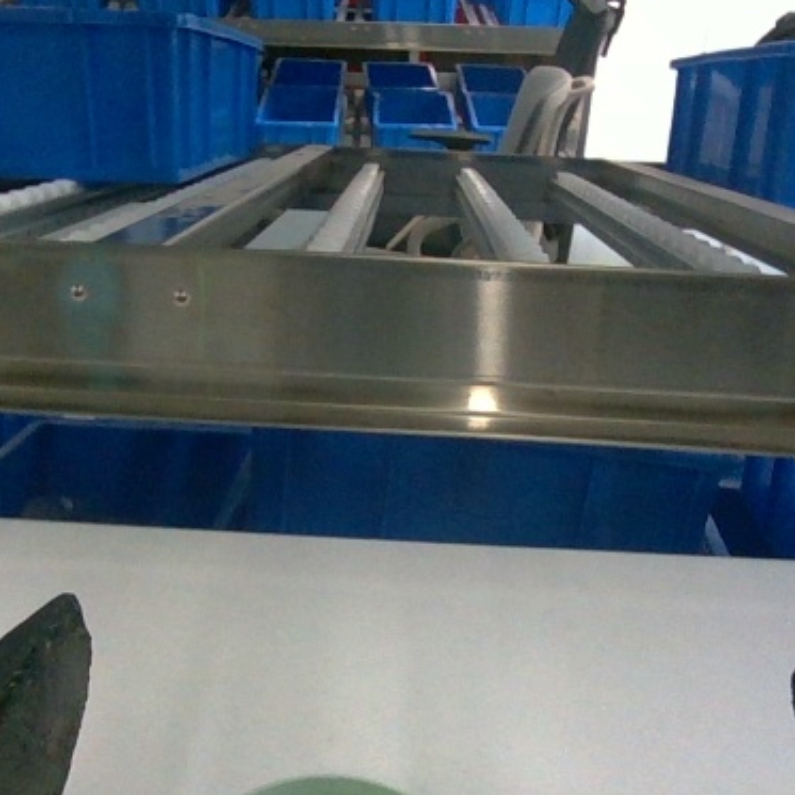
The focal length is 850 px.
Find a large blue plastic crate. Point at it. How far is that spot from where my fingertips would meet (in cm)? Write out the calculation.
Where the fingertips would meet: at (447, 629), depth ~ 10.1 cm
Large blue plastic crate: at (320, 482), depth ~ 82.4 cm
Ahead = object depth - fingertip depth = 82.4 - 10.1 = 72.3 cm
Right of the fingertips ~ -5.8 cm
Down from the fingertips ~ 2.2 cm
Total distance = sqrt(ahead**2 + right**2 + down**2) = sqrt(72.3**2 + (-5.8)**2 + 2.2**2) = 72.6 cm
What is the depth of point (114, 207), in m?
0.944
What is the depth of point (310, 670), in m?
0.440
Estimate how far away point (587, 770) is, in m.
0.391
